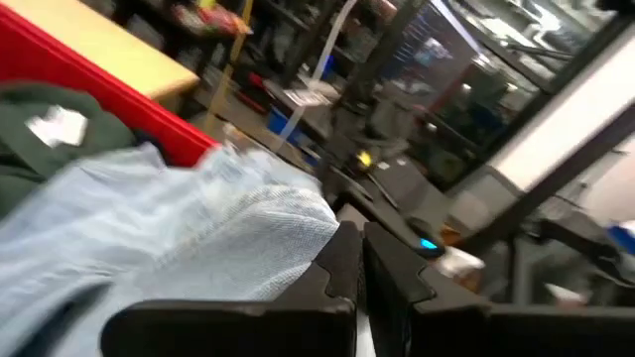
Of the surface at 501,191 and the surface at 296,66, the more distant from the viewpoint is the surface at 501,191.
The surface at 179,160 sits 529mm from the camera.
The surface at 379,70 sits 1071mm from the camera.
